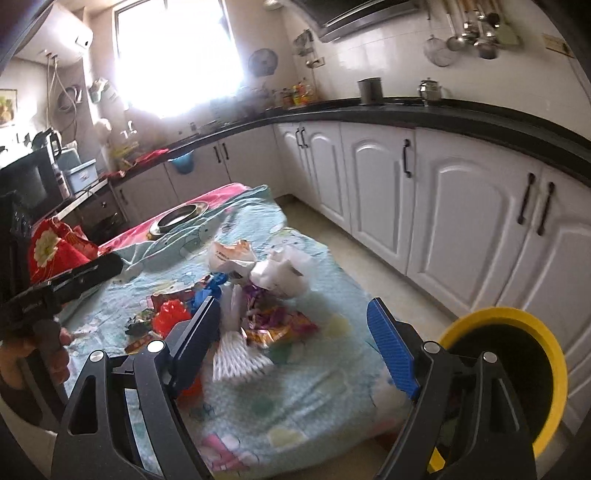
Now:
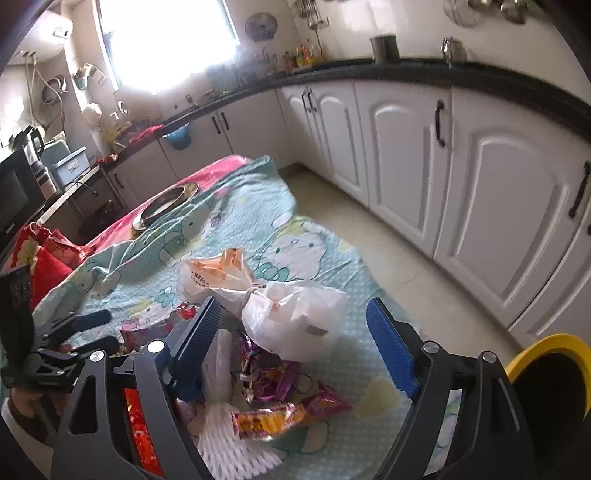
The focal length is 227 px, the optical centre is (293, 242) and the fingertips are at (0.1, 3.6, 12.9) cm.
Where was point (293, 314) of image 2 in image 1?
[283, 258]
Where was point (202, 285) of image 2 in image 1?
[223, 259]
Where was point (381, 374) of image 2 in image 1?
[340, 313]
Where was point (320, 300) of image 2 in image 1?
[298, 255]
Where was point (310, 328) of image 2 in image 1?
[292, 268]
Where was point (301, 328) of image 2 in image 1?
[287, 267]
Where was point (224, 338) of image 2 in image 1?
[237, 290]
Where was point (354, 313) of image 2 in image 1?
[323, 279]
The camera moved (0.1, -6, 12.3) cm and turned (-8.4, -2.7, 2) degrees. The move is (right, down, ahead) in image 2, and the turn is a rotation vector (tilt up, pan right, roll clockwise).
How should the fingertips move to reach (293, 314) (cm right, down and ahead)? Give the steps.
In image 1: (283, 258)
Lens distortion: small
Without the rotation = (283, 258) rotated by (8.4, 2.7, -2) degrees = (294, 225)
Disparity in y = 225 - 314 = -89 px
Pixels from centre = 225 - 242 = -17 px
Depth = (focal length * move down - pixels from centre * move ahead) / disparity = (227 * (-6) - (-17) * 12.3) / (-89) = (-1362 - (-209.1)) / (-89) = -1152.9 / (-89) = 13.0 cm
Right of the camera = (x - centre x) * depth / focal length = (293 - 293) * 13.0 / 227 = 0.0 cm
Down from the camera = (y - centre y) * depth / focal length = (314 - 242) * 13.0 / 227 = 4.1 cm
Offset = (right, down, depth) - fingertips = (0.0, 4.1, 13.0) - (0.1, 3.6, 12.9) = (-0.1, 0.5, 0.1) cm
Would the fingertips close on that exact spot? yes
